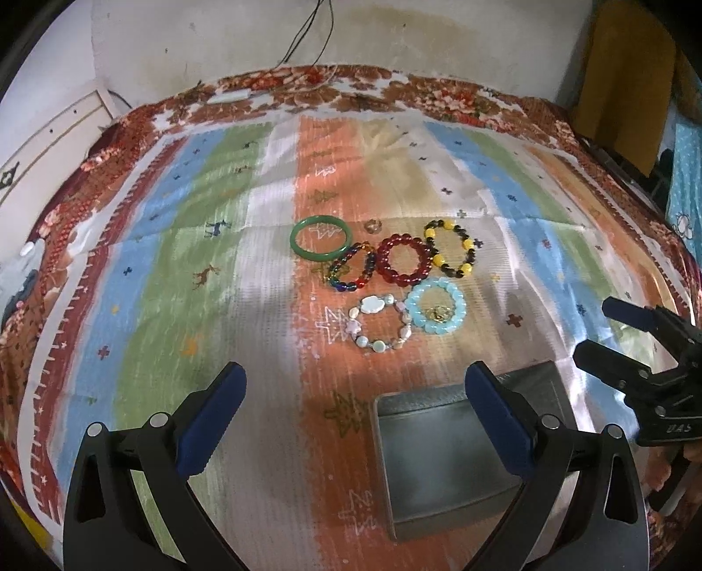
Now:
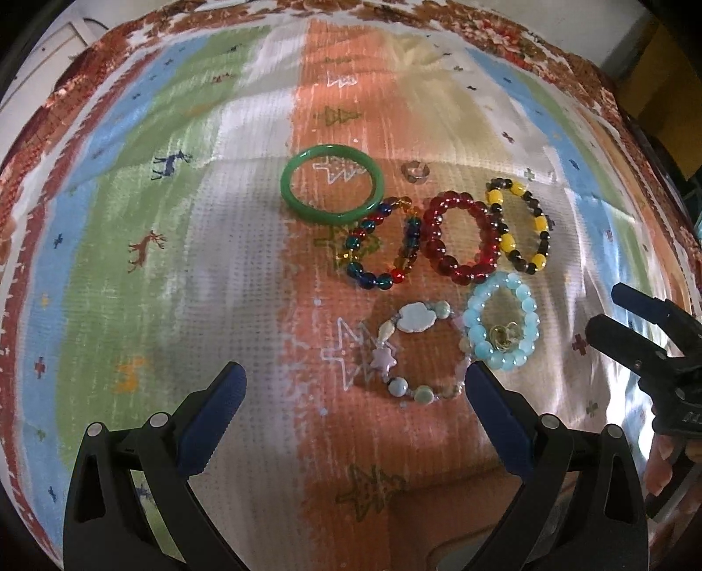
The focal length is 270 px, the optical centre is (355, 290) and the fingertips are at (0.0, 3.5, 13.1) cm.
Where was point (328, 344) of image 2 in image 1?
[319, 319]
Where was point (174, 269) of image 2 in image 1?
[227, 285]
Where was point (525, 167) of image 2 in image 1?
[457, 209]
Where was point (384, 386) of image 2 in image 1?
[354, 342]
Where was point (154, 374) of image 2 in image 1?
[210, 342]
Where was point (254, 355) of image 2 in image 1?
[276, 324]
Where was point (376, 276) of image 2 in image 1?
[346, 283]
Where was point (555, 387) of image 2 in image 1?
[493, 349]
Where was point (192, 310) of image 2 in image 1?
[239, 306]
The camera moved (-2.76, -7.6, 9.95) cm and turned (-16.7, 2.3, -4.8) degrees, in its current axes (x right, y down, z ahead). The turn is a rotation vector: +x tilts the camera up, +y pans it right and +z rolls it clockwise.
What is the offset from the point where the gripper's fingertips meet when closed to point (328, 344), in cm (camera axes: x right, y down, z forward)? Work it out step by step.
In image 1: (319, 319)
Lens distortion: small
With the camera's turn undone = (319, 319) rotated by (16.7, -2.3, 4.8) degrees = (308, 236)
Parallax in y = 236 - 344 = -108 px
Pixels from centre = 236 - 290 = -54 px
Depth = (focal length * move down - pixels from centre * move ahead) / parallax = (270 * (-7.6) - (-54) * 9.95) / (-108) = (-2052 - (-537.3)) / (-108) = -1514.7 / (-108) = 14.0 cm
Right of the camera = (x - centre x) * depth / focal length = (328 - 355) * 14.0 / 270 = -1.4 cm
Down from the camera = (y - centre y) * depth / focal length = (344 - 290) * 14.0 / 270 = 2.8 cm
Offset = (right, down, depth) - fingertips = (-1.4, 2.8, 14.0) - (0.0, 3.5, 13.1) = (-1.4, -0.7, 0.9) cm
Between the fingers? maybe
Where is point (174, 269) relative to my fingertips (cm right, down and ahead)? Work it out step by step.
In image 1: (227, 285)
Lens distortion: large, but it mostly cancels out here
With the camera's turn undone = (227, 285) rotated by (16.7, -2.3, 4.8) degrees = (210, 190)
Parallax in y = 190 - 269 = -79 px
Pixels from centre = 190 - 290 = -100 px
Depth = (focal length * move down - pixels from centre * move ahead) / parallax = (270 * (-7.6) - (-100) * 9.95) / (-79) = (-2052 - (-995)) / (-79) = -1057 / (-79) = 13.4 cm
Right of the camera ~ -10.8 cm
Down from the camera ~ -1.2 cm
Offset = (right, down, depth) - fingertips = (-10.8, -1.2, 13.4) - (0.0, 3.5, 13.1) = (-10.8, -4.7, 0.3) cm
Between the fingers? no
